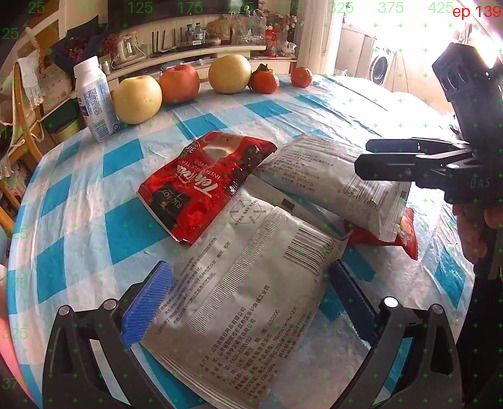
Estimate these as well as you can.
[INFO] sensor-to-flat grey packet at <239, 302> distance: 10.0 cm
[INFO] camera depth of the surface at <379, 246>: 13.6 cm
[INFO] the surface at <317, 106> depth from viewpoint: 30.1 cm
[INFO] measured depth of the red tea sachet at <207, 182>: 14.4 cm
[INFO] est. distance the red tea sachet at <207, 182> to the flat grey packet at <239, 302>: 8.9 cm
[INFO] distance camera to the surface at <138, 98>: 20.5 cm
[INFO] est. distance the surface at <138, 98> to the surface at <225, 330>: 28.9 cm
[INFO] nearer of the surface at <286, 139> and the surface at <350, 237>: the surface at <350, 237>
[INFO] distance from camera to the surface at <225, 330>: 9.1 cm
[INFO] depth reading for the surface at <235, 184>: 14.6 cm
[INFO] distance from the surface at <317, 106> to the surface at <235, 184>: 26.1 cm
